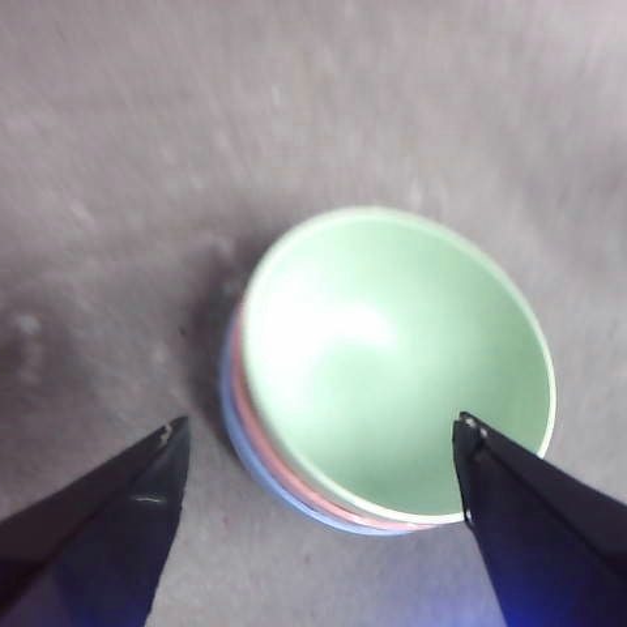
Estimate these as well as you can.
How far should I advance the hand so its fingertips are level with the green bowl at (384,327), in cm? 20.2
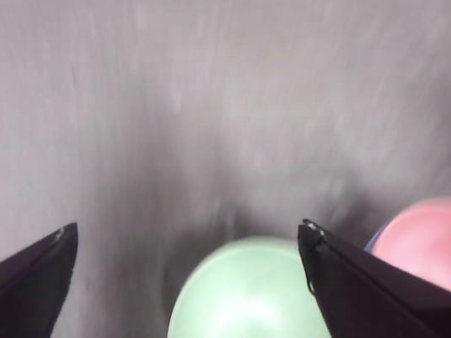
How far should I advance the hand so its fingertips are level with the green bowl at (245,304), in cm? 15.9
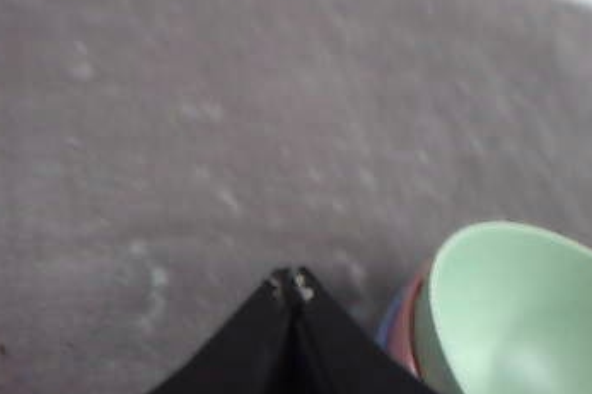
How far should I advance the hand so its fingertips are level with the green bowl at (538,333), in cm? 22.2
